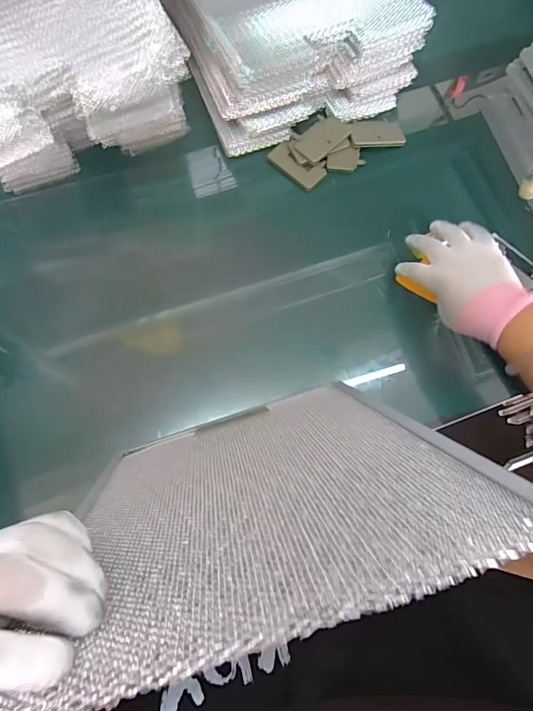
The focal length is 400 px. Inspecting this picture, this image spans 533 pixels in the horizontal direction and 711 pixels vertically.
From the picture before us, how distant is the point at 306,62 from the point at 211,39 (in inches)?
5.58

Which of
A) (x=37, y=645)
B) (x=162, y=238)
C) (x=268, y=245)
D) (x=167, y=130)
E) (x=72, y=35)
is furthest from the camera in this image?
(x=268, y=245)

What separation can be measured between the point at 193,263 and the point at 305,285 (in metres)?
0.263

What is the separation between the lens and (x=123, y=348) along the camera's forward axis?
91.9cm

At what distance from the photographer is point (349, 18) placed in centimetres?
52.9

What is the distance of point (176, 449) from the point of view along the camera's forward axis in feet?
1.381

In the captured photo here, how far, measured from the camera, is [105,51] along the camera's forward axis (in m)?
0.414

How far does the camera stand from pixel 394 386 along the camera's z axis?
70.9cm

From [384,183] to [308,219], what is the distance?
166 millimetres

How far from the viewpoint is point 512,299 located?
414 mm

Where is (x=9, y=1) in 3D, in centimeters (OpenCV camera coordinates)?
(-27.5, -37.9, 42.9)

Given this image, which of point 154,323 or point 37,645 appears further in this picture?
point 154,323

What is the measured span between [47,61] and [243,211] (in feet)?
1.419

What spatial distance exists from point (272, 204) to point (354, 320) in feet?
1.034

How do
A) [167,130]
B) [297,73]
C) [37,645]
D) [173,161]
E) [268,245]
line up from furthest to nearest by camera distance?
[268,245] → [173,161] → [167,130] → [297,73] → [37,645]

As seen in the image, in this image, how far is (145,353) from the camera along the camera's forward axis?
952 millimetres

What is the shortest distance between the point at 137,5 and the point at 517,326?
507mm

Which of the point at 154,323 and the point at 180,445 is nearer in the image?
the point at 180,445

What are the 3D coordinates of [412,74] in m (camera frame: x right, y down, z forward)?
(0.218, -0.418, 0.597)

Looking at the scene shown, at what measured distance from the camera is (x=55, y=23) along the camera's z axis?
0.424 m

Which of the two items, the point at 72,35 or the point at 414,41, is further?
the point at 414,41

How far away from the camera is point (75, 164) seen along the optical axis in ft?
1.924

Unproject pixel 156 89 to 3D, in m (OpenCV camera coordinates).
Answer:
(-0.118, -0.285, 0.430)
